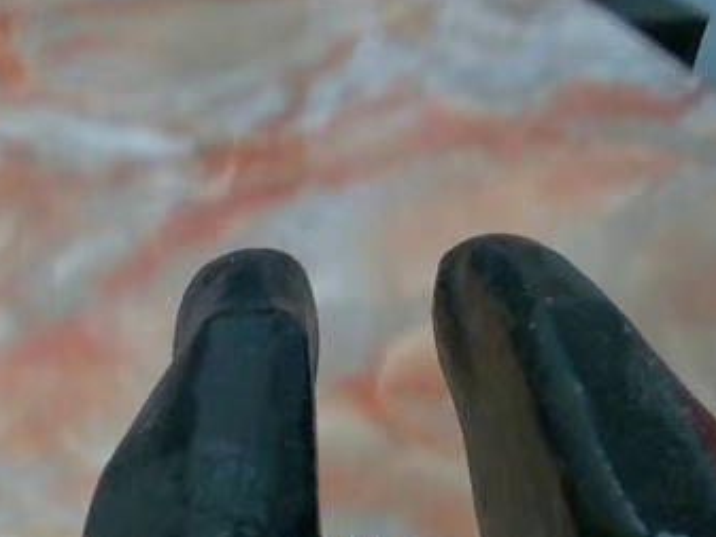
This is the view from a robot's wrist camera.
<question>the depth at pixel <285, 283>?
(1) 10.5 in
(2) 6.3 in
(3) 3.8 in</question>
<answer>(3)</answer>
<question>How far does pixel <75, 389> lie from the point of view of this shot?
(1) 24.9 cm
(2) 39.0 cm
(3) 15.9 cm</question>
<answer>(1)</answer>
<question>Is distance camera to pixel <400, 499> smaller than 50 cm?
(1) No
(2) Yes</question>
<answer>(2)</answer>
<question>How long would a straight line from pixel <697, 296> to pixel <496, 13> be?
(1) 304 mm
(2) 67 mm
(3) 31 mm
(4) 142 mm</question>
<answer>(1)</answer>
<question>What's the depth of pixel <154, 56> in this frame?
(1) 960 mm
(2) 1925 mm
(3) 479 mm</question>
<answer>(3)</answer>
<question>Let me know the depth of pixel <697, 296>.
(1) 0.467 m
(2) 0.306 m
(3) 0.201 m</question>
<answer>(2)</answer>
